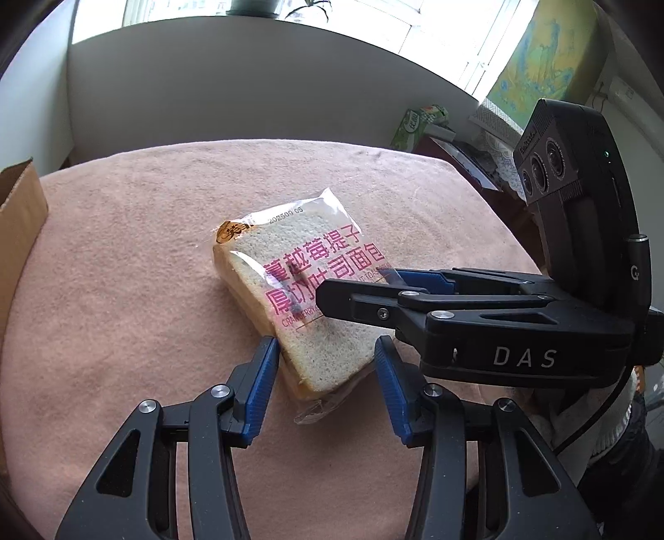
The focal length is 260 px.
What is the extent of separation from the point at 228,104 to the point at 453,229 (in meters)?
0.658

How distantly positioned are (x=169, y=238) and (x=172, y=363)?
99mm

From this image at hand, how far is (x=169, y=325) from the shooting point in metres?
0.134

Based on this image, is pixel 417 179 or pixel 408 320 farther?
pixel 417 179

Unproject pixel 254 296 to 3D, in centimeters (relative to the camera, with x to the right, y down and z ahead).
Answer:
(-3.6, 1.0, 12.1)

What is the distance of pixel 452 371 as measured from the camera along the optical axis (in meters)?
0.062

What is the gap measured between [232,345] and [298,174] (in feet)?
0.647

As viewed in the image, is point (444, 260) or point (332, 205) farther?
point (444, 260)

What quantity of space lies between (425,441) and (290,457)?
85 mm

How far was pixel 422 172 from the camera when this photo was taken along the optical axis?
38.0 cm

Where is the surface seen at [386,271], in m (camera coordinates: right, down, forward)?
(0.034, -0.003, 0.145)

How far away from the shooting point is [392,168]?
34.7 cm

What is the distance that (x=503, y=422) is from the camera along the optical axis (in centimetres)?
5.4

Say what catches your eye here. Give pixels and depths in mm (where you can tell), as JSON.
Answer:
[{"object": "tabletop", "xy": [125, 291], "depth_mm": 134}, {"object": "cardboard box", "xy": [21, 216]}]

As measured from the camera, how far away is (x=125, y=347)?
0.114 metres

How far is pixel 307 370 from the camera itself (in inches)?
4.25

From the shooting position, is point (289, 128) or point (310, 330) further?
point (289, 128)

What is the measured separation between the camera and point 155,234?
0.168 meters
